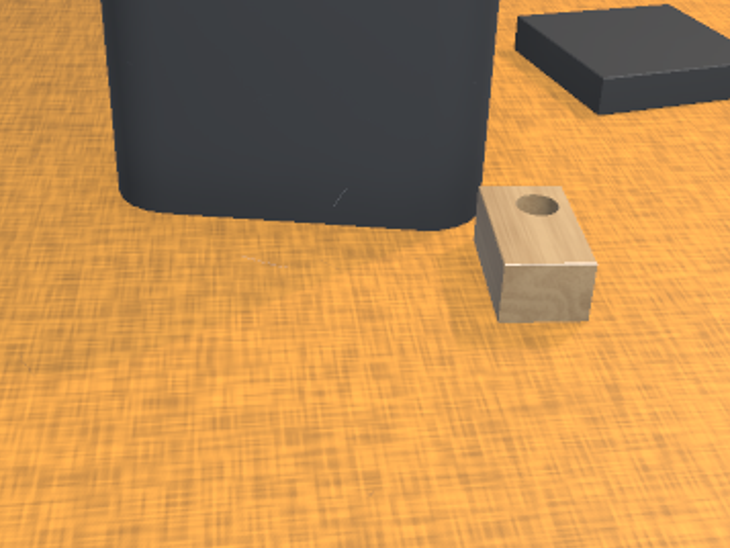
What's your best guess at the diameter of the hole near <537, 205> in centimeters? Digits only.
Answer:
2
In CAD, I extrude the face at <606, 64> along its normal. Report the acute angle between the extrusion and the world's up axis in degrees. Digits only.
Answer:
1
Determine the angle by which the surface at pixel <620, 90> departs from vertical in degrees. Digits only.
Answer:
0
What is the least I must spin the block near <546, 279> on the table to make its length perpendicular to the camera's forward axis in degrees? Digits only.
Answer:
86
